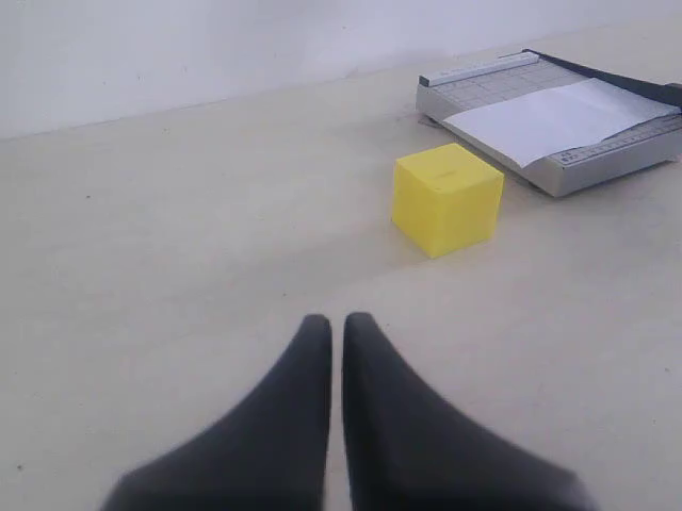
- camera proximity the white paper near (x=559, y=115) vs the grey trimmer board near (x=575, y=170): grey trimmer board
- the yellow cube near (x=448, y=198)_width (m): 0.090
